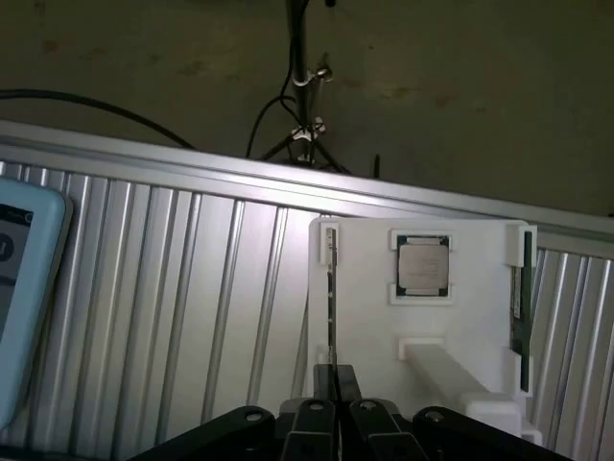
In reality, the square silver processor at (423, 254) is 4.3cm wide.
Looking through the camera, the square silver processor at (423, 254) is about 32.4cm away.
